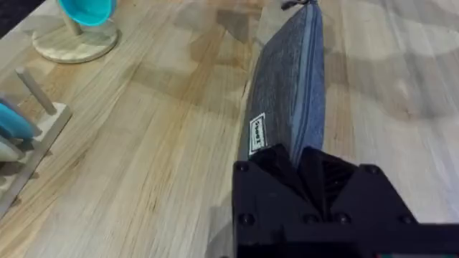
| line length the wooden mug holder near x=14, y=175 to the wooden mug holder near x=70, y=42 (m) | 0.18 |
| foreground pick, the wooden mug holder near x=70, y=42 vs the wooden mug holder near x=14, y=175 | wooden mug holder near x=14, y=175 |
